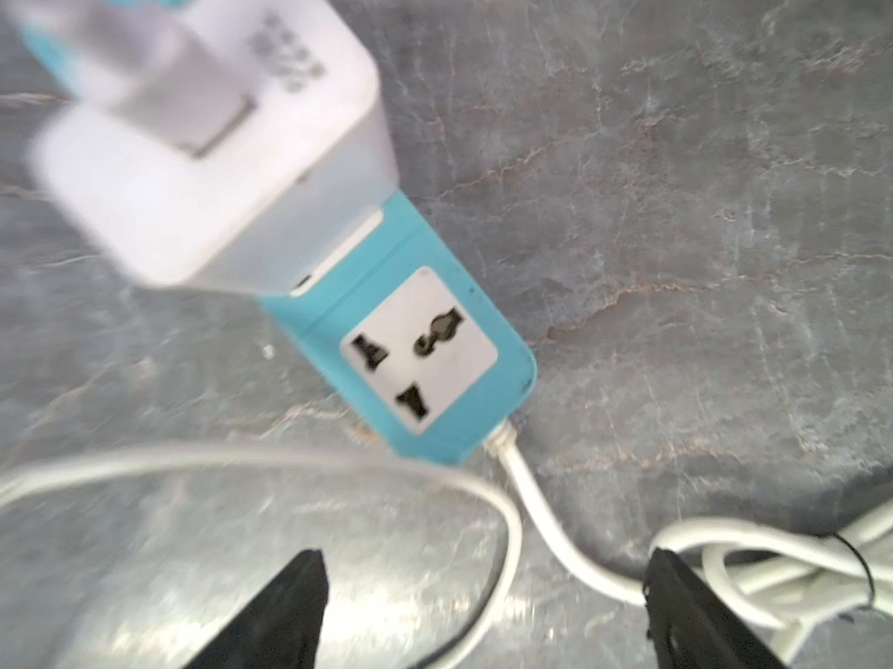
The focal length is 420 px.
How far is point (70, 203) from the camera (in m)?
0.07
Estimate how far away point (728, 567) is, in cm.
17.3
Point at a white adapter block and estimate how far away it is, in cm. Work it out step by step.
Location: (231, 220)
Edges: (111, 256), (359, 42)
Apparent span = sqrt((359 - 111)^2 + (256 - 42)^2) = 328 px
Real span: about 5.2 cm
Depth = focal length * real span / apparent span = 420 * 5.2 / 328 = 6.7 cm
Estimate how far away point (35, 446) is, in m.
0.14
